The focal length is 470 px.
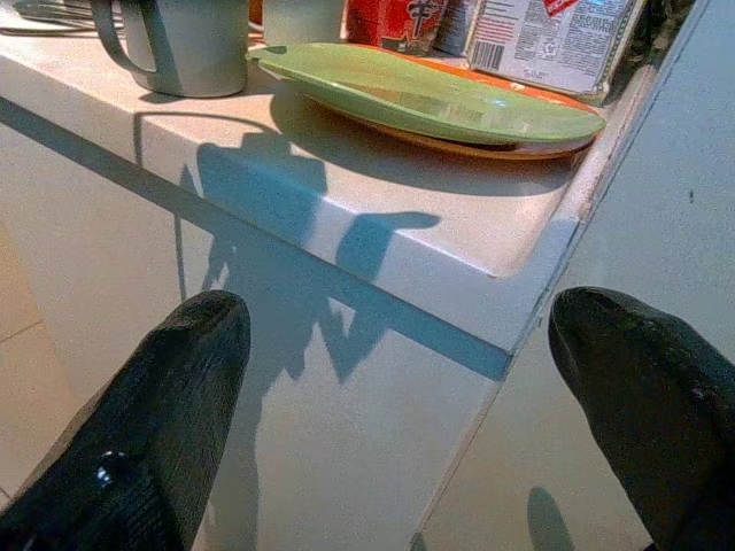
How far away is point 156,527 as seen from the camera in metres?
0.060

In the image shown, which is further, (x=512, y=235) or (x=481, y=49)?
(x=481, y=49)

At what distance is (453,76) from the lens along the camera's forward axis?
0.384m

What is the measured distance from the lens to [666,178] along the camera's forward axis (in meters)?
0.139

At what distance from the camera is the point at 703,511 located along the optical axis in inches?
2.46

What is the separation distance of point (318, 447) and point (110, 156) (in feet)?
0.827

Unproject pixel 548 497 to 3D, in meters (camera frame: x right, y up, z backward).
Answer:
(0.090, -0.111, -0.226)

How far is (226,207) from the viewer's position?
0.250 m

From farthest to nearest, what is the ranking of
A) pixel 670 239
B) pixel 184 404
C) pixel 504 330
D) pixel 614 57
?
1. pixel 614 57
2. pixel 504 330
3. pixel 670 239
4. pixel 184 404

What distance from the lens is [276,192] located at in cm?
22.6

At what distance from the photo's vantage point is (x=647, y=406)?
0.072 meters

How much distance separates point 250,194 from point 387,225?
0.257 feet

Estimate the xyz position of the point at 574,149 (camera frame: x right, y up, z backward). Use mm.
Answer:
(119, 69, -263)

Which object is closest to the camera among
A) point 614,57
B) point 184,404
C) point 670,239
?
point 184,404

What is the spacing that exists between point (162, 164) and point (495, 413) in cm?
22.4

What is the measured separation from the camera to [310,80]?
0.696 ft

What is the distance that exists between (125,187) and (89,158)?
4.0 cm

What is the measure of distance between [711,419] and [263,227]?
21.1 cm

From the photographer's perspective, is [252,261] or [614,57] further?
[614,57]

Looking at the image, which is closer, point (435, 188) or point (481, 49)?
point (435, 188)

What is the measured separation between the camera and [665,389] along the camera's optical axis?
6.8 cm

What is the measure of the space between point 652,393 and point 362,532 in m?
0.352

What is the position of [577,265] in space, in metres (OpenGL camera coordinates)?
(0.076, 0.002, -0.167)
